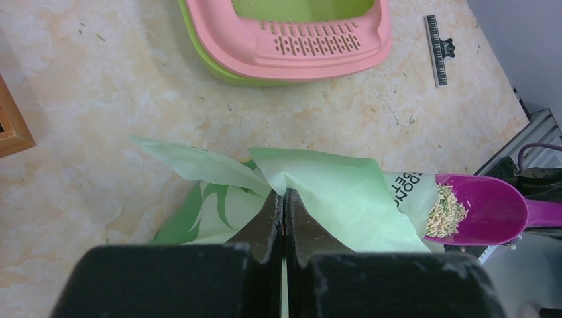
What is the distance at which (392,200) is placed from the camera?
7.77 inches

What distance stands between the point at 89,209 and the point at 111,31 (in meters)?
0.218

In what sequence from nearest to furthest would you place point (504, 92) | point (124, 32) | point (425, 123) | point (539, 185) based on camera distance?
1. point (124, 32)
2. point (539, 185)
3. point (425, 123)
4. point (504, 92)

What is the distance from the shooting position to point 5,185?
0.293 metres

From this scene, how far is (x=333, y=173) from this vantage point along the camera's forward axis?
179mm

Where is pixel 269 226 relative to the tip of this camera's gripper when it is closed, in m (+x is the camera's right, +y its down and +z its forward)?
(-0.005, 0.003, -0.055)

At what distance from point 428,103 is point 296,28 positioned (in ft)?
1.059

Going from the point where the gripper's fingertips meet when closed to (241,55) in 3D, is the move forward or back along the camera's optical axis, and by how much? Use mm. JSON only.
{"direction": "forward", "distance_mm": 153}

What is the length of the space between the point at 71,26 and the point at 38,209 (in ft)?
0.704

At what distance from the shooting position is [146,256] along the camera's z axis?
0.033 meters

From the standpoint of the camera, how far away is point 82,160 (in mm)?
320

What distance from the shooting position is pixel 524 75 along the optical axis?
26.12 inches

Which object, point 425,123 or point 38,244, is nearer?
point 38,244

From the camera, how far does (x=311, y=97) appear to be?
0.442m

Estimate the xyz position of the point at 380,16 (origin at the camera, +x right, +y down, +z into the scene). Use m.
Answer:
(0.125, -0.190, 0.378)

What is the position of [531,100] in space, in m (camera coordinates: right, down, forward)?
(0.591, -0.141, 0.681)

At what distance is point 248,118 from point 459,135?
1.367 ft

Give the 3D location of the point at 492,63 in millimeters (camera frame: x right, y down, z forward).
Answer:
(454, -209, 623)

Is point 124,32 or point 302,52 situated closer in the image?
point 302,52

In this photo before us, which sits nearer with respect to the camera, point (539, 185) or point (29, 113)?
point (29, 113)

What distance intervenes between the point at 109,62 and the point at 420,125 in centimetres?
49.3

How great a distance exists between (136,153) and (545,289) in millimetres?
771

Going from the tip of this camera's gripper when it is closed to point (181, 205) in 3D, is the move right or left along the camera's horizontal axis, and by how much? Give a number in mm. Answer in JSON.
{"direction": "left", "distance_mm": 127}

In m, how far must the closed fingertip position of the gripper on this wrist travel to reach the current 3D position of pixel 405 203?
0.122

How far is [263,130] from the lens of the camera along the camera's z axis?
0.406m

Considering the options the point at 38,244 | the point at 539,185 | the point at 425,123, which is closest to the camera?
the point at 38,244

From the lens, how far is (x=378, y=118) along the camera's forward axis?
1.585 ft
